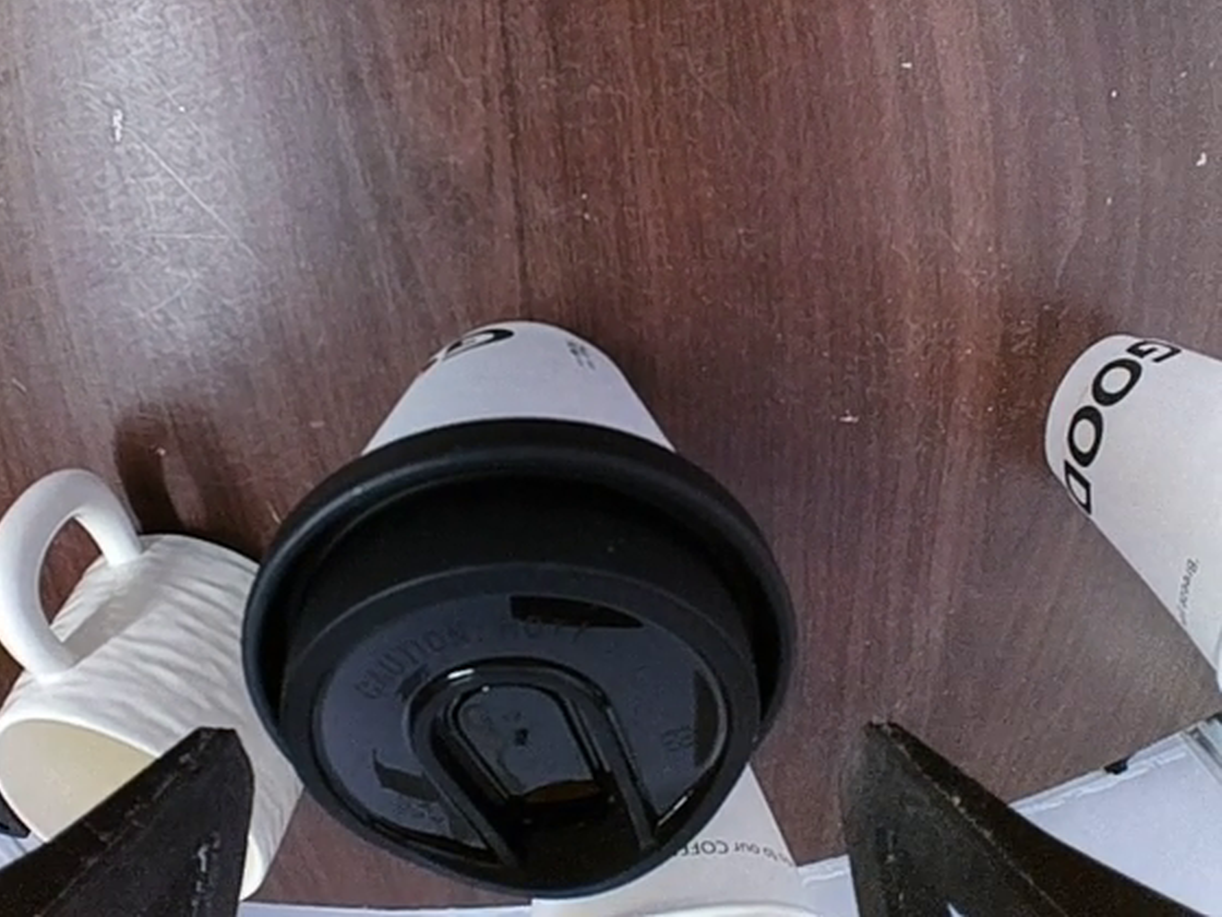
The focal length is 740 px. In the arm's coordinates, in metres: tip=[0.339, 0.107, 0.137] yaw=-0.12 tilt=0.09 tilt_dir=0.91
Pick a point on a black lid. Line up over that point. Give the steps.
Black lid: pixel (516, 638)
Going straight down, the gripper lands at: (543, 741)
Offset right in the image ~ -0.004 m
Offset up in the image ~ 0.022 m
Image right, in the arm's axes = (cos(yaw), sin(yaw)) = (cos(-0.12), sin(-0.12)) = (0.993, -0.120)
Image up, in the arm's axes = (-sin(yaw), cos(yaw)) = (0.120, 0.993)
Move = offset right * image right + offset up * image up = -0.004 * (0.993, -0.120) + 0.022 * (0.120, 0.993) = (-0.001, 0.022) m
Goal = tip + move = (0.339, 0.107) + (-0.001, 0.022) = (0.338, 0.129) m
Distance to move = sqrt((-0.001)**2 + 0.022**2) = 0.022 m
Lined up before the move (within 0.02 m)? 0.022 >= 0.02, so no
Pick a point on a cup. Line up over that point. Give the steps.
Cup: pixel (134, 667)
Going straight down, the gripper lands at: (543, 741)
Offset right in the image ~ -0.106 m
Offset up in the image ~ -0.041 m (measured parallel to the ground, though from here the point appears above the landing spot)
Image right, in the arm's axes = (cos(yaw), sin(yaw)) = (cos(-0.12), sin(-0.12)) = (0.993, -0.120)
Image up, in the arm's axes = (-sin(yaw), cos(yaw)) = (0.120, 0.993)
Move = offset right * image right + offset up * image up = -0.106 * (0.993, -0.120) + (-0.041) * (0.120, 0.993) = (-0.110, -0.028) m
Goal = tip + move = (0.339, 0.107) + (-0.110, -0.028) = (0.229, 0.079) m
Distance to move = sqrt((-0.110)**2 + (-0.028)**2) = 0.114 m
Lined up before the move (within 0.02 m)? 0.114 >= 0.02, so no
